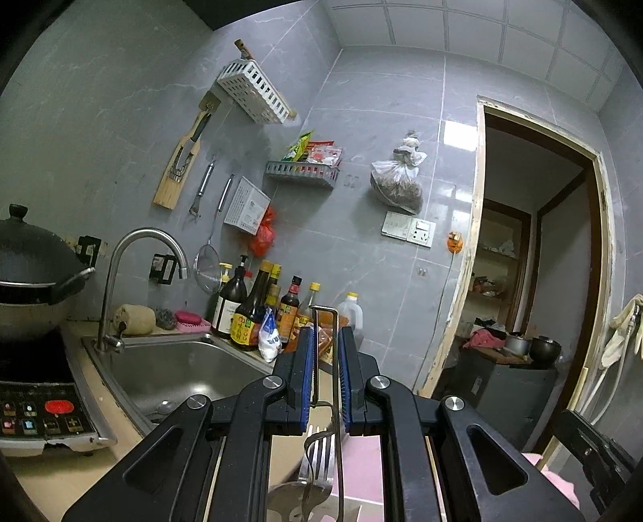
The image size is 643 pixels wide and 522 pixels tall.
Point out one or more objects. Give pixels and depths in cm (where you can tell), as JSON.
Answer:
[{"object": "steel sink", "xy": [176, 373], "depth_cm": 52.4}, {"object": "thin metal wire handle", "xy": [326, 341]}, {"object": "slotted metal spoon", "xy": [287, 498]}, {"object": "fork", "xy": [319, 453]}]

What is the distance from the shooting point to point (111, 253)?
415mm

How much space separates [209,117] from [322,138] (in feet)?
1.706

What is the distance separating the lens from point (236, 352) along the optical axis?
0.624 meters

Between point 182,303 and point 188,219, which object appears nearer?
point 188,219

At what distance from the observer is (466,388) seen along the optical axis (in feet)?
3.596

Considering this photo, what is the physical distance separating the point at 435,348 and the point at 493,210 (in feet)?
5.775

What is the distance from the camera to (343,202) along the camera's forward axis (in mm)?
857

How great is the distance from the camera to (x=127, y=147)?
37.2cm

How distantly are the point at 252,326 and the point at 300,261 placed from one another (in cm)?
31.4

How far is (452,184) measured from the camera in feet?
2.436

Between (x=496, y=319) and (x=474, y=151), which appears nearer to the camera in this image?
(x=474, y=151)

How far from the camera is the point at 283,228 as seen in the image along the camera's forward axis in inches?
36.15

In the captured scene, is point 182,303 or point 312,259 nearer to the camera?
point 182,303

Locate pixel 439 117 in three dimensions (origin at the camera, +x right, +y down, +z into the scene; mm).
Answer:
(475, -631, 782)

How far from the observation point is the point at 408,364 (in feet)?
2.350

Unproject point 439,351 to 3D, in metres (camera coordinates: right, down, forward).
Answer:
(0.373, 0.255, 0.696)

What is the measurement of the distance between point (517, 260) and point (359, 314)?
6.005ft
